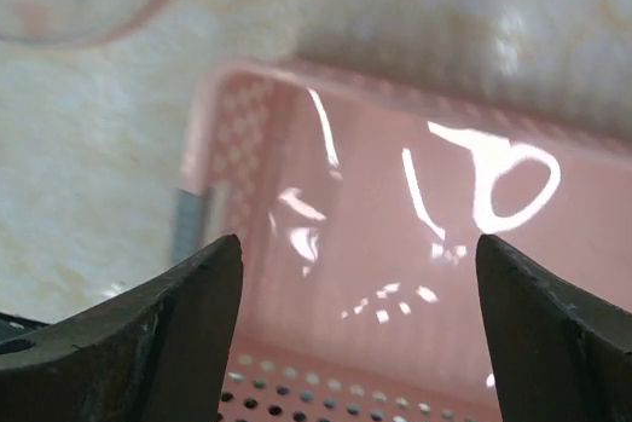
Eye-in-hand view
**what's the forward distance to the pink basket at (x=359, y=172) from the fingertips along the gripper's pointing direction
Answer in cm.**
11.9 cm

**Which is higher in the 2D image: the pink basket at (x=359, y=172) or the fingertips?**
the pink basket at (x=359, y=172)

